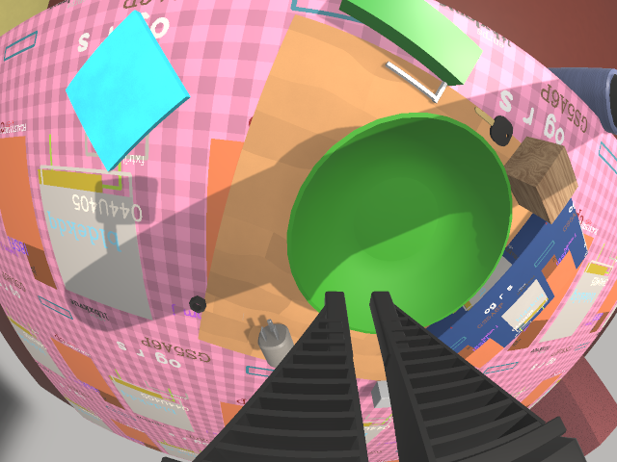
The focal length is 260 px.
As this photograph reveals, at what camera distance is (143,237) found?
0.220 meters

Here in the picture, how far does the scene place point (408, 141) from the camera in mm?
167

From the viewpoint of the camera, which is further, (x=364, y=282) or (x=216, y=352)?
(x=216, y=352)

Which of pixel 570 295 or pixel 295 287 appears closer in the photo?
pixel 295 287

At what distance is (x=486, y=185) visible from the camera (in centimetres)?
17.1

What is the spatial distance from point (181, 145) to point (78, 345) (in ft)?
1.457

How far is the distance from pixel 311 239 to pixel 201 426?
1.715 feet

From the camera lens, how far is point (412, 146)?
173 millimetres

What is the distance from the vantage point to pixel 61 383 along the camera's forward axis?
426 millimetres

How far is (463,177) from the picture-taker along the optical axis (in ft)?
0.594

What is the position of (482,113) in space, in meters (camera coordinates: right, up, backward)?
(0.147, 0.100, -0.171)

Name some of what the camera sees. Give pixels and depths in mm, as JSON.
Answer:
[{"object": "charger", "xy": [275, 343], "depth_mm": 237}, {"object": "tile", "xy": [124, 90], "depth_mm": 154}, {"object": "bowl", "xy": [401, 218], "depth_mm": 210}, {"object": "cube", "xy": [541, 177], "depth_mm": 146}, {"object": "block", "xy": [420, 35], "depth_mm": 131}, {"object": "hex key", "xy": [417, 84], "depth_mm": 163}]

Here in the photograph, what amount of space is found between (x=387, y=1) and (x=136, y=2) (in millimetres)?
205

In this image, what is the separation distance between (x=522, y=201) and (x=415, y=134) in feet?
0.477

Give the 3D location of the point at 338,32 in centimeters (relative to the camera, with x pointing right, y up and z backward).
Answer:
(2.2, 14.5, -15.1)

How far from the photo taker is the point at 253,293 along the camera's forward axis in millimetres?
247

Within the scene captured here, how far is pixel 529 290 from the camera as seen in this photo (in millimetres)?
228

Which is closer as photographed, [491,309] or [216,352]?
[491,309]
